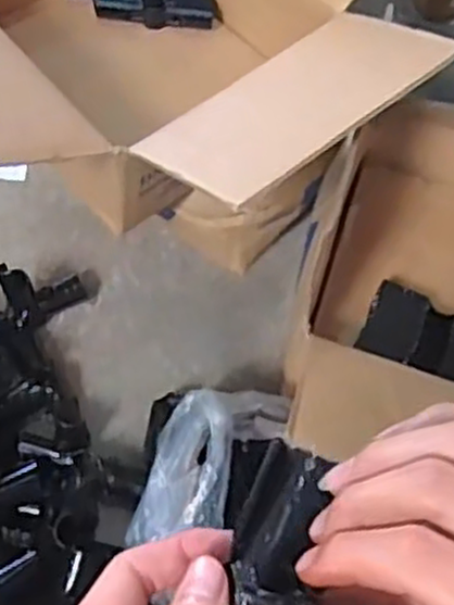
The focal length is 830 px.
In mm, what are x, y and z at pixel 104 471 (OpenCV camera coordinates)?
(-115, 158, 776)

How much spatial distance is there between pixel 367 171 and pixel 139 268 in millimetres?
280

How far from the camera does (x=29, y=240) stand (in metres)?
0.935

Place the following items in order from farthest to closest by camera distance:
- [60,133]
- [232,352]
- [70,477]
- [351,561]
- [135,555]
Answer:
[232,352]
[70,477]
[60,133]
[135,555]
[351,561]

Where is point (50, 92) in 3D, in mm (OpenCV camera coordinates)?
(-151, -179, 697)

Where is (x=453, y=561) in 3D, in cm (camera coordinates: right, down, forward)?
(6.7, 7.7, 26.1)

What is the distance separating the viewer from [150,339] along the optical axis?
88.1cm

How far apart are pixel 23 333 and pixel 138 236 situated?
0.613ft

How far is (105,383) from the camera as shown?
0.860 metres

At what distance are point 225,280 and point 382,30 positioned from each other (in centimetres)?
30.9

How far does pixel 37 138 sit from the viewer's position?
0.631 meters

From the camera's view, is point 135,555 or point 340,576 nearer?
point 340,576

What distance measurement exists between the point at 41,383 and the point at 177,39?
415 mm

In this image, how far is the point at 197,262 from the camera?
0.939 m

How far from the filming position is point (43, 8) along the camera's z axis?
0.925 m

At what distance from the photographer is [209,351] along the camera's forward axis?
34.50 inches

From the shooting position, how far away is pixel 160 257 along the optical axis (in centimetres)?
94.3

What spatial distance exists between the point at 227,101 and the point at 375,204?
257 millimetres

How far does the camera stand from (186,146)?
27.28 inches

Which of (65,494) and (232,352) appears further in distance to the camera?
(232,352)

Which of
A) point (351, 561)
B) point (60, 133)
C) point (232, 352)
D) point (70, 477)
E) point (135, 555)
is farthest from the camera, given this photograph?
point (232, 352)

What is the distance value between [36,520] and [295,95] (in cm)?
44.2

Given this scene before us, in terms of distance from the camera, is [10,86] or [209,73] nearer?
[10,86]
